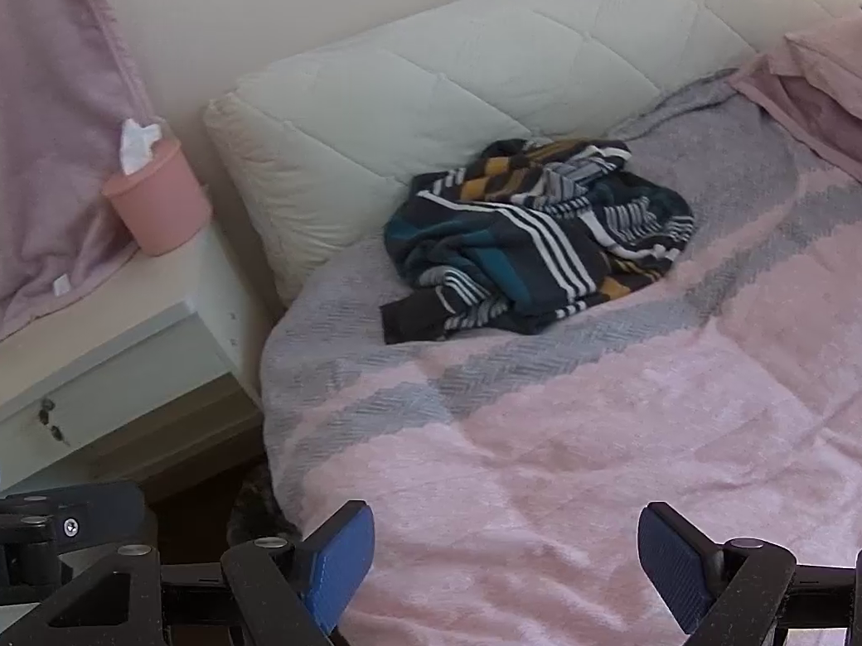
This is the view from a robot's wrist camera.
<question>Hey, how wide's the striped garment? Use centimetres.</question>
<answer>About 38.4 cm</answer>
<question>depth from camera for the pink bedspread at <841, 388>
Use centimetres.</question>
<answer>About 51.2 cm</answer>
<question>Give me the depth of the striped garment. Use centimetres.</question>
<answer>About 69.6 cm</answer>
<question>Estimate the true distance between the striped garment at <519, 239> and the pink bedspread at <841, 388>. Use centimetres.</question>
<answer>About 38.4 cm</answer>
